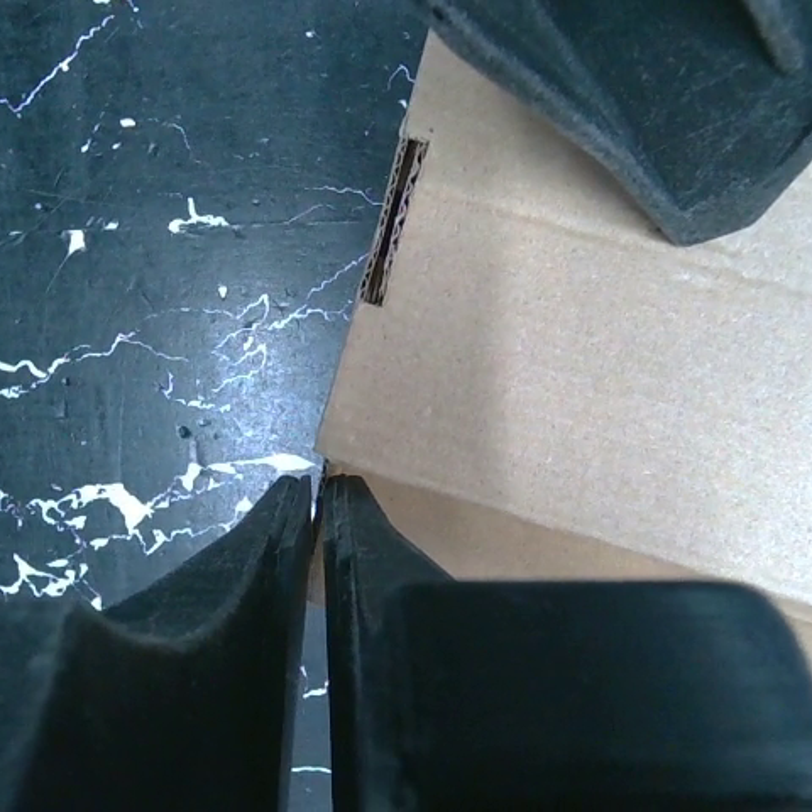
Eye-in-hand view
**How big is the gap between the gripper tips and the box near (576, 396), in cm?**
It measures 6.0 centimeters.

